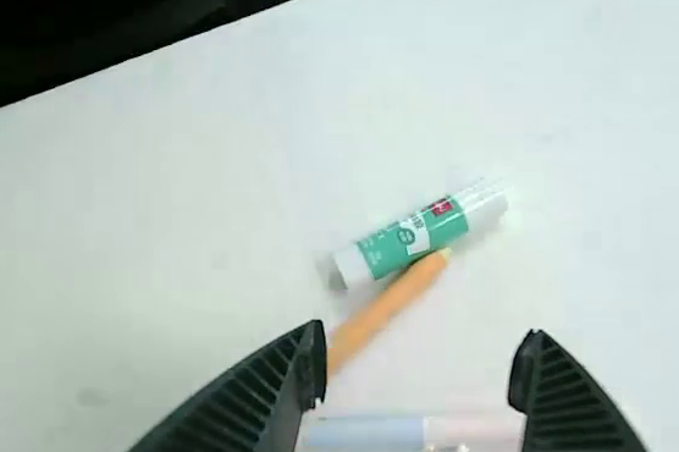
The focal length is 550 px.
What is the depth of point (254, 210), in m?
0.292
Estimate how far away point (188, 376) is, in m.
0.258
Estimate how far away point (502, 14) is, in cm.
33.2
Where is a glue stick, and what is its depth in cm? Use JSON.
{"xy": [390, 249], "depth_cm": 25.8}
